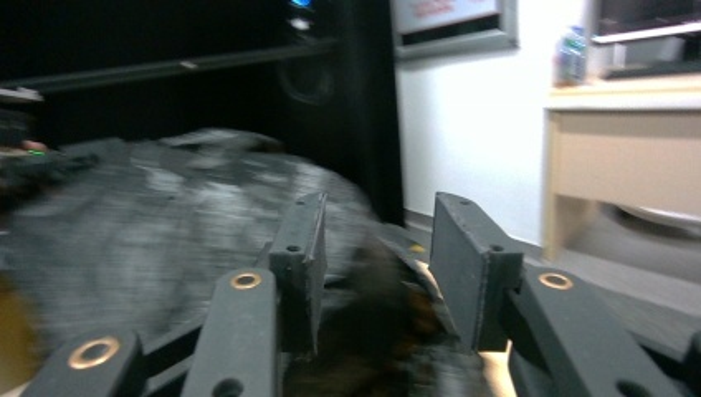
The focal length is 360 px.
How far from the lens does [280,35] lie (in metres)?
1.472

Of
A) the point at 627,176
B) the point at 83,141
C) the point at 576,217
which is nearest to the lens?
the point at 83,141

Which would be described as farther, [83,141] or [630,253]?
[630,253]

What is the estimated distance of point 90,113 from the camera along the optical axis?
110.5 centimetres

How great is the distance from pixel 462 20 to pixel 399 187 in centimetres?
76.7

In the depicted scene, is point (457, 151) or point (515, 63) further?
point (457, 151)

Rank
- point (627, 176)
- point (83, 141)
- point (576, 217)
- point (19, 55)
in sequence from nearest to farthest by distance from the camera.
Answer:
point (19, 55) → point (83, 141) → point (627, 176) → point (576, 217)

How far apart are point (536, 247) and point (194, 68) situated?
1.575m

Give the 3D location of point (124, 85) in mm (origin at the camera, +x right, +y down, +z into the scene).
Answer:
(-725, -365, 1150)

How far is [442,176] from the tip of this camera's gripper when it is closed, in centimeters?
181.0

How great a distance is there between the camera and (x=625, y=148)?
1.238 meters

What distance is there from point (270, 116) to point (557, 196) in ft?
4.141

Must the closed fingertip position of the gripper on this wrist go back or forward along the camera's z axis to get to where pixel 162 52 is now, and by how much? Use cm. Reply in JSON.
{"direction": "forward", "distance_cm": 109.5}

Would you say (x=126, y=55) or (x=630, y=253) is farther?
(x=630, y=253)

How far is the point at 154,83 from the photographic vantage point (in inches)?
47.53

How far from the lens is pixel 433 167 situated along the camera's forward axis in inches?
73.64

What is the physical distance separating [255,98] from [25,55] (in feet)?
2.302

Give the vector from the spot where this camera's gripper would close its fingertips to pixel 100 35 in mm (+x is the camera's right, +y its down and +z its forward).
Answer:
(-771, -503, 975)

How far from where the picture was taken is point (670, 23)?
133.1cm

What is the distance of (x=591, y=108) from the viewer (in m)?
1.258

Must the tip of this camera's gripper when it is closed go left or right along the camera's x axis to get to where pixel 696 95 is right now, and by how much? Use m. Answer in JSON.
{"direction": "right", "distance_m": 1.009}

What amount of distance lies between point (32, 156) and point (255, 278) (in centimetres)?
27.4

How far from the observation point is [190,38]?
4.127ft

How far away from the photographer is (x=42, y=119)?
1.035m

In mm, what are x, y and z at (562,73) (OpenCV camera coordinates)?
(812, -474, 1358)

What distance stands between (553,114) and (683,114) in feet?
1.230

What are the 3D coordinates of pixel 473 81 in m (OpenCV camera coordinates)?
(0.535, -0.501, 1.543)
